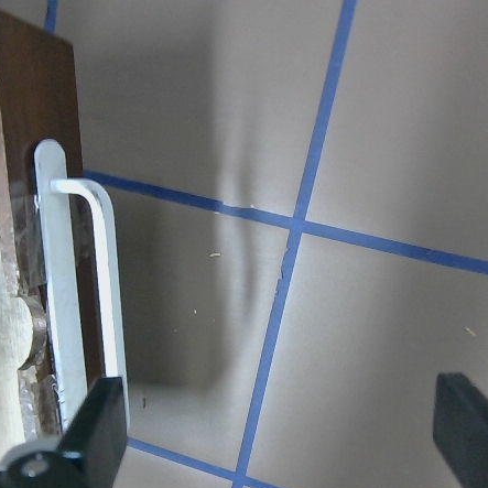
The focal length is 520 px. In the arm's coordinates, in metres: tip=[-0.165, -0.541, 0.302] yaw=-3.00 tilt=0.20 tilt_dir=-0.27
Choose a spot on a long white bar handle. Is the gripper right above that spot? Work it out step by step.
Long white bar handle: pixel (54, 187)
Spot straight below the gripper: (322, 271)
Offset right in the image ≈ -0.129 m
Offset up in the image ≈ 0.065 m
Image right, in the arm's axes = (cos(yaw), sin(yaw)) = (cos(-3.00), sin(-3.00)) = (-0.990, -0.141)
Image up, in the arm's axes = (-sin(yaw), cos(yaw)) = (0.141, -0.990)
Move = offset right × image right + offset up × image up = -0.129 × (-0.990, -0.141) + 0.065 × (0.141, -0.990) = (0.137, -0.046) m
New position = tip + move = (-0.165, -0.541) + (0.137, -0.046) = (-0.028, -0.587) m
Length of the move = √(0.137² + (-0.046)²) = 0.145 m
Lined up (within 0.02 m)? 0.145 ≥ 0.02, so no
